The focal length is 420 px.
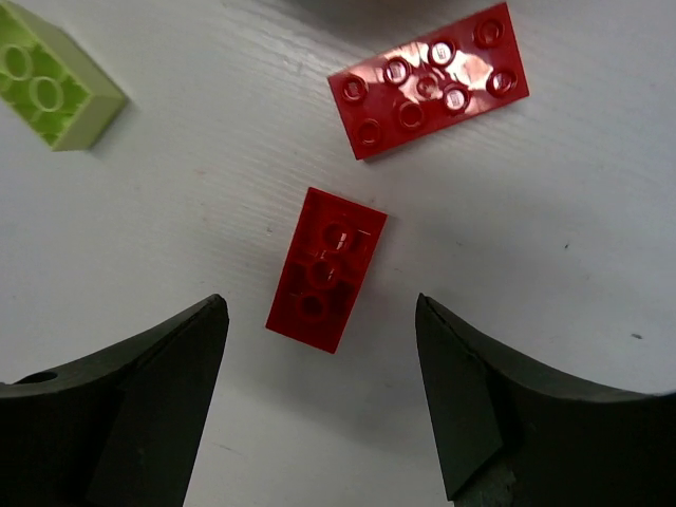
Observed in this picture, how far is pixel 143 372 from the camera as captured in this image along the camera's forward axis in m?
0.086

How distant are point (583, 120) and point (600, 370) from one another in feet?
0.355

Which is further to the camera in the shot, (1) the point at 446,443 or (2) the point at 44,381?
(1) the point at 446,443

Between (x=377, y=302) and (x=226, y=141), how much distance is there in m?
0.097

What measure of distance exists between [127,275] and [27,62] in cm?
9.7

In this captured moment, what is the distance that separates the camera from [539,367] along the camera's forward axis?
0.286 feet

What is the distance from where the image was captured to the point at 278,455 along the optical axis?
22.4 cm

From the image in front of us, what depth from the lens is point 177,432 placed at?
105 mm

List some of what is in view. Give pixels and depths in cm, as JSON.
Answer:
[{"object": "lime brick", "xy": [47, 90], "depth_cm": 16.2}]

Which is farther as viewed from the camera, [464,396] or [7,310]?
[7,310]

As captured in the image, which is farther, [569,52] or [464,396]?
[569,52]

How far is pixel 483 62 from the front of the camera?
13.5cm

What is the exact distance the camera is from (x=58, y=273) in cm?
21.1

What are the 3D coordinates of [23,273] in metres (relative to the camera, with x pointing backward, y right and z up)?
(-0.214, -0.165, -0.007)

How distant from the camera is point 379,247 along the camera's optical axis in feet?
0.596

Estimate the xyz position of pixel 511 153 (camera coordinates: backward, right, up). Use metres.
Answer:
(-0.162, 0.068, 0.042)

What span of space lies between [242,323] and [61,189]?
108 millimetres

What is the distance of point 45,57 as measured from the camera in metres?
0.158
